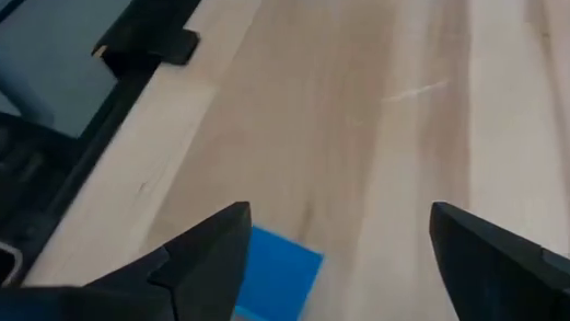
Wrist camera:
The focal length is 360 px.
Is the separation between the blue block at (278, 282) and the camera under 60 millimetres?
no
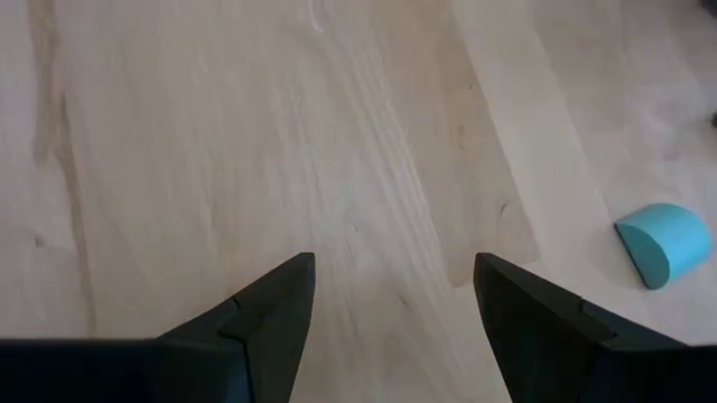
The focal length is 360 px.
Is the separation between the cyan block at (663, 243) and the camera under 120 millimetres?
no
